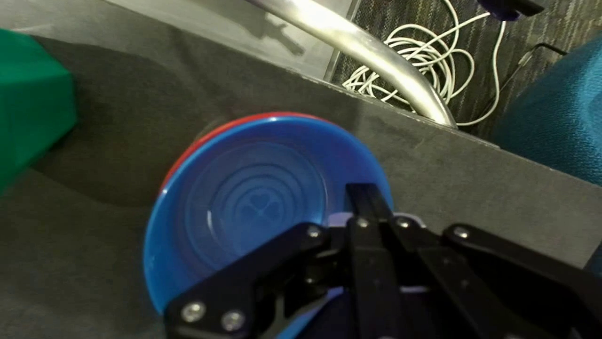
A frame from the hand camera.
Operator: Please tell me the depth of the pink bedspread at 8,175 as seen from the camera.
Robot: This photo doesn't show any pink bedspread.
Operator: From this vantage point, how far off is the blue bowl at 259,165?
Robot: 19.7 cm, roughly.
